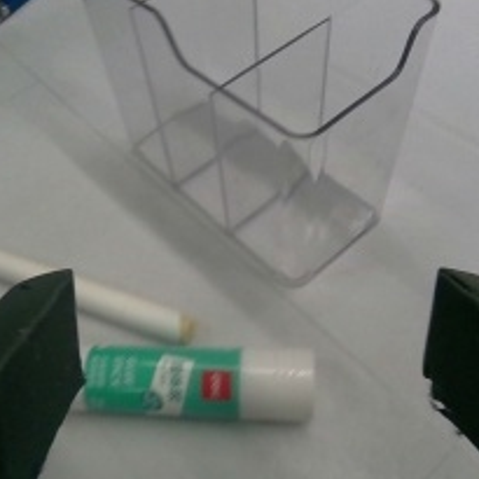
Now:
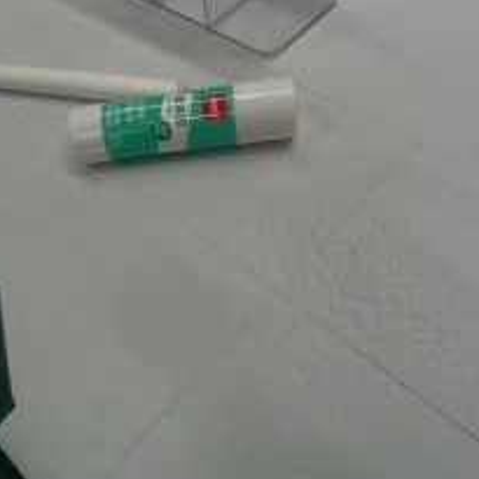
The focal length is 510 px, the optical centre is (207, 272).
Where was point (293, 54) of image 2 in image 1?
[322, 286]
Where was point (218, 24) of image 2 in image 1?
[239, 229]
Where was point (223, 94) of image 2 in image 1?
[228, 367]
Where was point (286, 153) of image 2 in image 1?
[299, 434]
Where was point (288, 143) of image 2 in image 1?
[302, 424]
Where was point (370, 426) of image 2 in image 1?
out of view
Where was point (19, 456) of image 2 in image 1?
out of view
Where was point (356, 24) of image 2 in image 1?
[400, 254]
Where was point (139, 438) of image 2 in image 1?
out of view
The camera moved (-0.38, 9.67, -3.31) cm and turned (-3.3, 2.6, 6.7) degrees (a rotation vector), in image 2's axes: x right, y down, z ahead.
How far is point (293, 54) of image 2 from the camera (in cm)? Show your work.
Same point in image 1: (322, 286)
Lens distortion: small
Corrected for the turn = (322, 286) rotated by (3.3, -2.6, -6.7) degrees = (297, 245)
Disparity in y = 245 - 54 = 191 px
Pixels from centre = 245 - 272 = -27 px
Depth = (focal length * move down - pixels from centre * move ahead) / disparity = (510 * 9.67 - (-27) * (-3.31)) / 191 = (4931.7 - 89.37) / 191 = 4842.33 / 191 = 25.4 cm
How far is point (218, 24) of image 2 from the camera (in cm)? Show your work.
Same point in image 1: (239, 229)
Lens distortion: small
Corrected for the turn = (239, 229) rotated by (3.3, -2.6, -6.7) degrees = (209, 197)
Disparity in y = 197 - 24 = 173 px
Pixels from centre = 197 - 272 = -75 px
Depth = (focal length * move down - pixels from centre * move ahead) / disparity = (510 * 9.67 - (-75) * (-3.31)) / 173 = (4931.7 - 248.25) / 173 = 4683.45 / 173 = 27.1 cm
